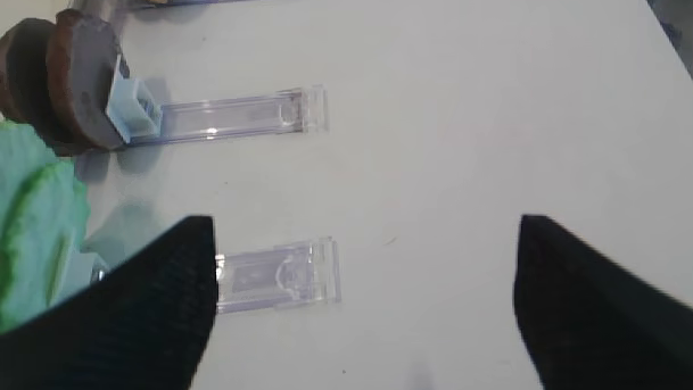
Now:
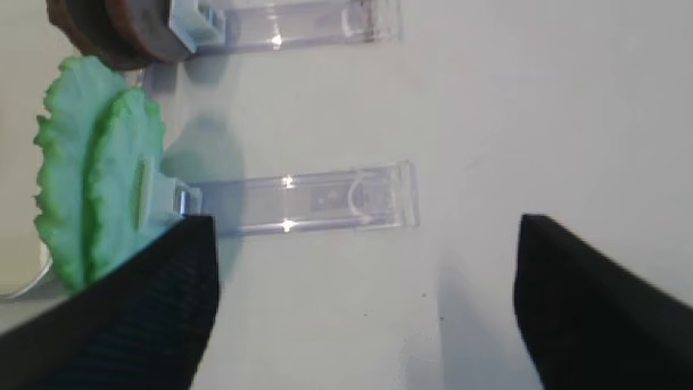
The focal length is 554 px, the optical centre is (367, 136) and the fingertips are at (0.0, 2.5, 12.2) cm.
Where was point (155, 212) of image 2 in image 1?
[69, 285]
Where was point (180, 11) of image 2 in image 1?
[118, 100]
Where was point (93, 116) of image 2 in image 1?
[21, 176]
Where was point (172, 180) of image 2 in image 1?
[92, 255]
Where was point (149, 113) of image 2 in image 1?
[77, 190]
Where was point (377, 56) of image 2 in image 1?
[304, 145]
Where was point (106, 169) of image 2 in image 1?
[27, 225]
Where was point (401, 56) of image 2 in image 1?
[326, 144]
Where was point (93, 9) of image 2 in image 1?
[34, 93]
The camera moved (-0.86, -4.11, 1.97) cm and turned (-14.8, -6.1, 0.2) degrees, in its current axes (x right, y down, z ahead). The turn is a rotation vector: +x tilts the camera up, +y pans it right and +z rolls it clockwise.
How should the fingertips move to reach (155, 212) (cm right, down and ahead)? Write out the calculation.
In image 1: (69, 285)
Lens distortion: small
Corrected for the turn = (69, 285) rotated by (14.8, 6.1, -0.2) degrees = (150, 136)
Parallax in y = 136 - 212 = -76 px
Pixels from centre = 136 - 136 = 0 px
Depth = (focal length * move down - pixels from centre * move ahead) / parallax = (554 * (-4.11) - 0 * 1.97) / (-76) = (-2276.94 - 0) / (-76) = -2276.94 / (-76) = 30.0 cm
Right of the camera = (x - centre x) * depth / focal length = (155 - 367) * 30.0 / 554 = -11.5 cm
Down from the camera = (y - centre y) * depth / focal length = (212 - 136) * 30.0 / 554 = 4.1 cm
From the fingertips = (right, down, depth) - fingertips = (-11.5, 4.1, 30.0) - (0.0, 2.5, 12.2) = (-11.5, 1.6, 17.8) cm
Would the fingertips close on that exact spot? no
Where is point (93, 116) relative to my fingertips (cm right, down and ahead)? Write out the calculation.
In image 1: (21, 176)
Lens distortion: small
Corrected for the turn = (21, 176) rotated by (14.8, 6.1, -0.2) degrees = (94, 34)
Parallax in y = 34 - 116 = -82 px
Pixels from centre = 34 - 136 = -102 px
Depth = (focal length * move down - pixels from centre * move ahead) / parallax = (554 * (-4.11) - (-102) * 1.97) / (-82) = (-2276.94 - (-200.94)) / (-82) = -2076 / (-82) = 25.3 cm
Right of the camera = (x - centre x) * depth / focal length = (93 - 367) * 25.3 / 554 = -12.5 cm
Down from the camera = (y - centre y) * depth / focal length = (116 - 136) * 25.3 / 554 = -0.9 cm
From the fingertips = (right, down, depth) - fingertips = (-12.5, -0.9, 25.3) - (0.0, 2.5, 12.2) = (-12.5, -3.4, 13.1) cm
Would the fingertips close on that exact spot? no
